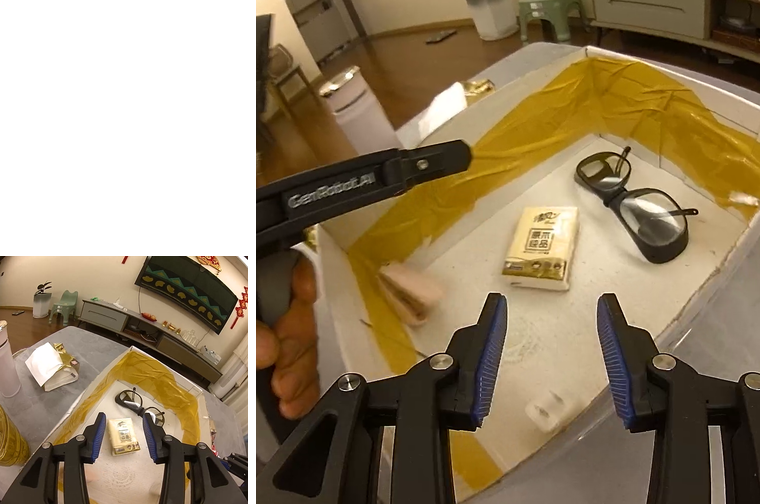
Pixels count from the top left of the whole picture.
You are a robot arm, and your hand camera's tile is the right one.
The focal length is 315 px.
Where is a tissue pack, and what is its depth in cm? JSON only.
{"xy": [543, 250], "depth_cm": 25.7}
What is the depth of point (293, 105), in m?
2.876
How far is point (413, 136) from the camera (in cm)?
47.7
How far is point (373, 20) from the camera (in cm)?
334.1
